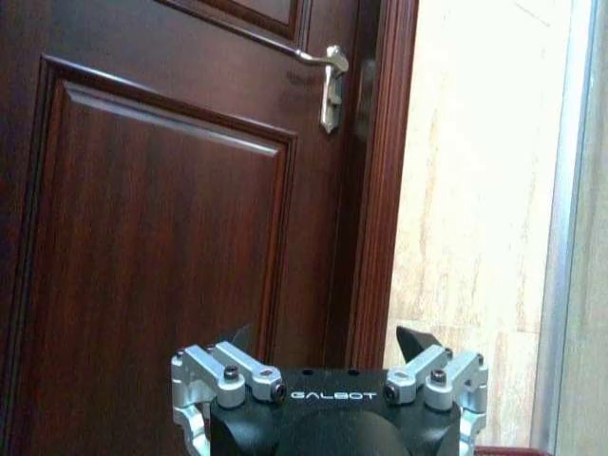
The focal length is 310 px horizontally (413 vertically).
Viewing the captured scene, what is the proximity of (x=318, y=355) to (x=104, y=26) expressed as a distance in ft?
2.059

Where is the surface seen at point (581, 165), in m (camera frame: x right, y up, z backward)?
(0.678, 0.124, -0.770)

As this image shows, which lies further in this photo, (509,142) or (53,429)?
(509,142)

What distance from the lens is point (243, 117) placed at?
0.623m

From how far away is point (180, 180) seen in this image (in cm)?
58.8

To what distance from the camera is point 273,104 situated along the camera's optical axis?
644 millimetres

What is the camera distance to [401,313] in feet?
2.101

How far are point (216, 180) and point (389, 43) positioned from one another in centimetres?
39.9

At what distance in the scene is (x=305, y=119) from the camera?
668mm

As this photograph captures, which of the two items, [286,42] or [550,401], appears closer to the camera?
[286,42]

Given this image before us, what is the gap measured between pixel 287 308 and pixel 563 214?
71.4 centimetres

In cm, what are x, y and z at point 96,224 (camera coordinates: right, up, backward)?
(-37.5, 1.0, -54.2)

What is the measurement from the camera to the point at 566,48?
0.808 meters

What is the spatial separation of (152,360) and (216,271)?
16.8 cm

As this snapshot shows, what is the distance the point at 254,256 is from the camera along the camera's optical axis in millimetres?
637

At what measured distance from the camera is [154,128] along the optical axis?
1.877 ft

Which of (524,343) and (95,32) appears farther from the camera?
(524,343)

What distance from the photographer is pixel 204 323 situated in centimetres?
60.9

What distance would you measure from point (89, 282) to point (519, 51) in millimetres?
998

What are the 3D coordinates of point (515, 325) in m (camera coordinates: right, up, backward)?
(0.504, -0.171, -0.756)

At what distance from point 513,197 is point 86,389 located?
946 millimetres
